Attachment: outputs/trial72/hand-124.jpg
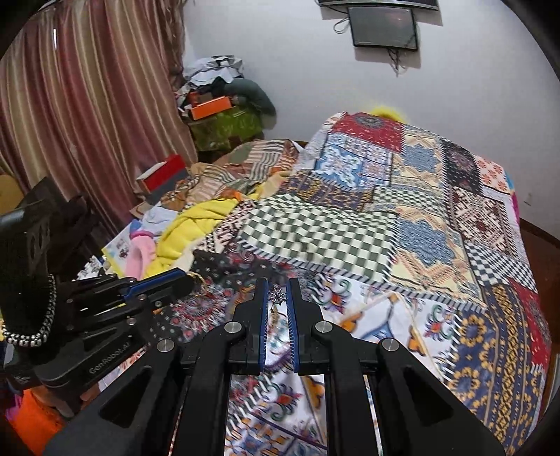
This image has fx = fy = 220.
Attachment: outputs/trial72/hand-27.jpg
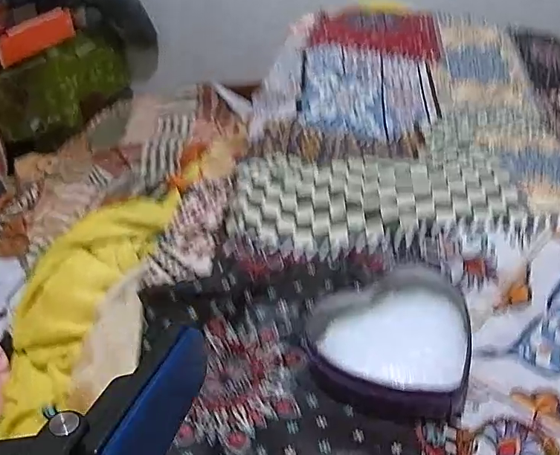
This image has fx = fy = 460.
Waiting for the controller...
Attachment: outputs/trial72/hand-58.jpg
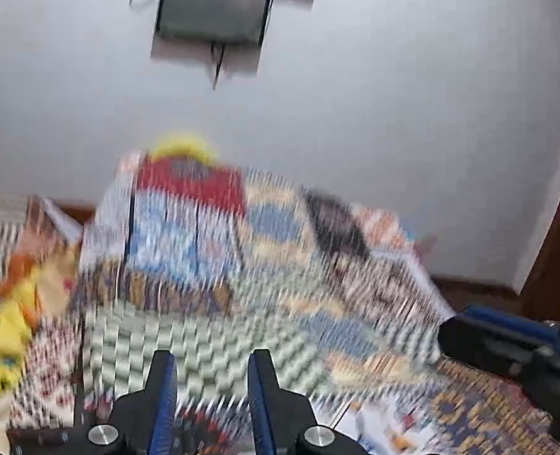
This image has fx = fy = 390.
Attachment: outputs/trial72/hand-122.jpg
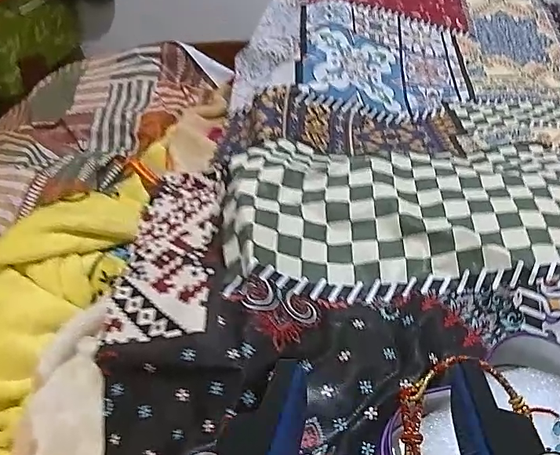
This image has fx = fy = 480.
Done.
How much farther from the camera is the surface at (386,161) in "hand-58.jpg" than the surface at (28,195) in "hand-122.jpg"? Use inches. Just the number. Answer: 42.4
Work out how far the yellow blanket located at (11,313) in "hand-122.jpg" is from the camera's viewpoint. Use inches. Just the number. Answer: 13.0
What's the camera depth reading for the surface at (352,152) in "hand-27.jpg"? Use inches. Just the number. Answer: 23.2
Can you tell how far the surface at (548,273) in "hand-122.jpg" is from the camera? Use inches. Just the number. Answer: 8.8
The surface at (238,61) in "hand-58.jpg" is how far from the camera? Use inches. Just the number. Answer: 55.7
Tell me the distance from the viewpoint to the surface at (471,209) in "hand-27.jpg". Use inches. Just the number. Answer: 13.2
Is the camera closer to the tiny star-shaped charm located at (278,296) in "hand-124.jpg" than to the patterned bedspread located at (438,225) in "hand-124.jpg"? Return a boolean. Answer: true
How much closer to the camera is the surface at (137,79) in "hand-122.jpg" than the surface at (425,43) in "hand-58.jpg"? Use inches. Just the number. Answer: 23.3
